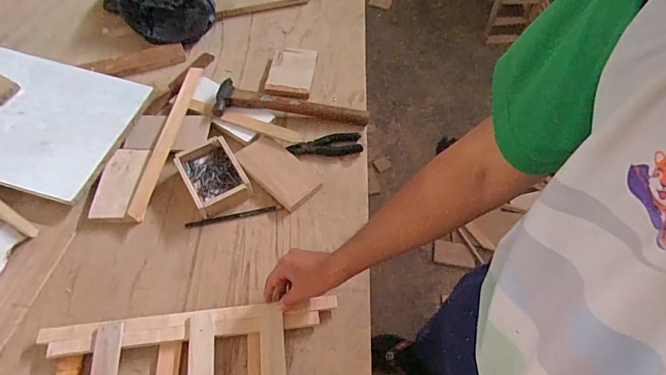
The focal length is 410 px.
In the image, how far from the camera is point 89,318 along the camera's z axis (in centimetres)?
62.9

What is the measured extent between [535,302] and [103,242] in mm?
667

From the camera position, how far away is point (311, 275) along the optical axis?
21.80 inches

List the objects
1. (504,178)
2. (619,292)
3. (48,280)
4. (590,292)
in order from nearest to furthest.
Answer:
(619,292), (590,292), (504,178), (48,280)

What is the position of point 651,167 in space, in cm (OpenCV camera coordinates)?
(17.1, -1.1, 21.4)

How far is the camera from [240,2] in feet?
3.38

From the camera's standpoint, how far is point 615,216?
238 millimetres

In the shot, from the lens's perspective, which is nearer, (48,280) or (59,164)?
(48,280)

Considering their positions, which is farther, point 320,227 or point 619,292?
point 320,227

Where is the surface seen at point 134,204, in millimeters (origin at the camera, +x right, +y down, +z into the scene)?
(-344, 30, 726)

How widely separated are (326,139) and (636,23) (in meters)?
0.61

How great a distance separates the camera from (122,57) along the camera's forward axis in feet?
3.01

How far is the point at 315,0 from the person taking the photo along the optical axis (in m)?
1.04

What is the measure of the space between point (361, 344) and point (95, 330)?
15.24 inches

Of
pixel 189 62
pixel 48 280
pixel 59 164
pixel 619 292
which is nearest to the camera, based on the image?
pixel 619 292

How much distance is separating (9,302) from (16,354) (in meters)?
0.08

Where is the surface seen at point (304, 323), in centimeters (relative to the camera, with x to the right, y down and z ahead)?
(-4.2, 20.4, 62.1)

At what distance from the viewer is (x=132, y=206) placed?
72.3 cm

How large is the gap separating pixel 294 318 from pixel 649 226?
495 mm

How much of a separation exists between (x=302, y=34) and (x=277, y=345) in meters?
0.71

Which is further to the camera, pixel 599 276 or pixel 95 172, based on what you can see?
pixel 95 172

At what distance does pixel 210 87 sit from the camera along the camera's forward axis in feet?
2.89

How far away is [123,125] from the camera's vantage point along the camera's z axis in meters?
0.80
